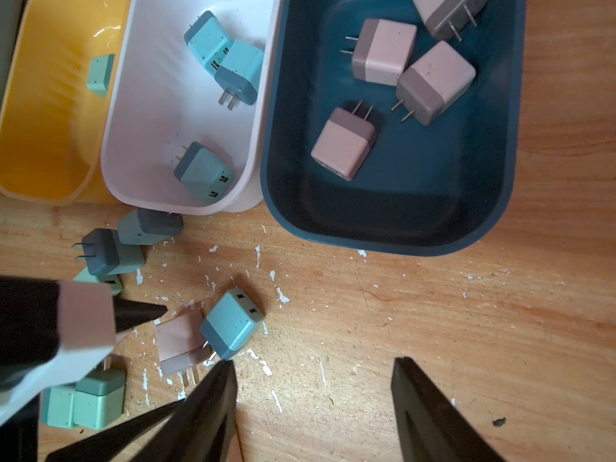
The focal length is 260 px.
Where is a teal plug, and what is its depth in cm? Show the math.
Pixel: (207, 39)
Edges: (194, 55), (225, 31)
Size in pixels = sqrt((225 - 194)^2 + (55 - 31)^2) = 39 px
True size ≈ 4.0 cm
Depth = focal length * true size / size in pixels = 260 * 4.0 / 39 = 26.7 cm
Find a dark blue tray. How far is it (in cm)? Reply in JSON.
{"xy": [425, 198], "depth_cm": 22.2}
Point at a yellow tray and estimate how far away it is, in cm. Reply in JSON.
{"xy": [53, 114], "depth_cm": 33.3}
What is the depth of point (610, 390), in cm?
18.0
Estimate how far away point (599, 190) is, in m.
0.193
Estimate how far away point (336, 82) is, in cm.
25.6
